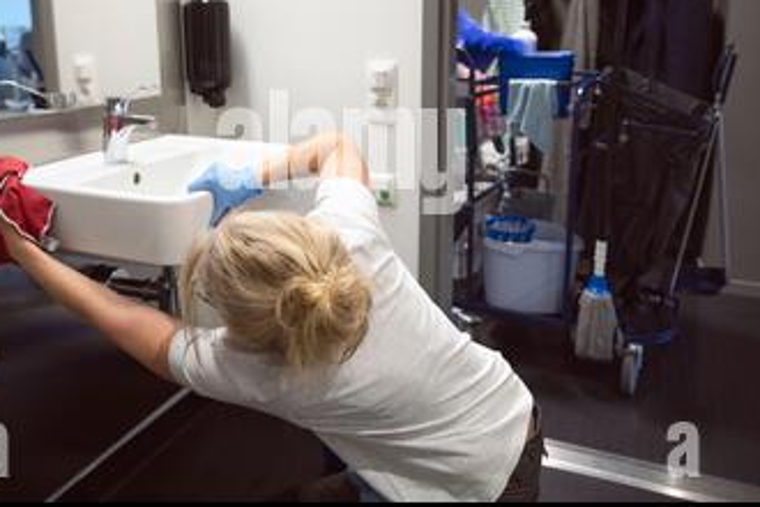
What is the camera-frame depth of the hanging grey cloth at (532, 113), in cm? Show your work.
Edges: (544, 80), (544, 155)
Real span across the line of sight ≈ 27.2 cm
Span in the image = 155 - 80 = 75 px
Focal length ≈ 660 px
Depth = focal length · real span / span in the image = 660 · 27.2 / 75 = 239.4 cm
